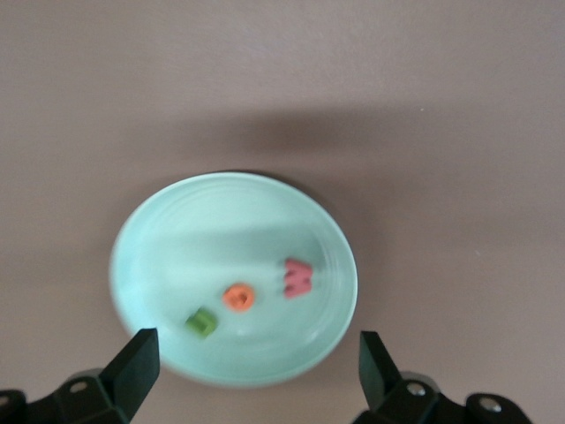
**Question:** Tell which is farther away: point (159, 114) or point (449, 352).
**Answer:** point (449, 352)

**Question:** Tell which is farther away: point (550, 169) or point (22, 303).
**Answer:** point (22, 303)

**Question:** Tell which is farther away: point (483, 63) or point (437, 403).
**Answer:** point (483, 63)

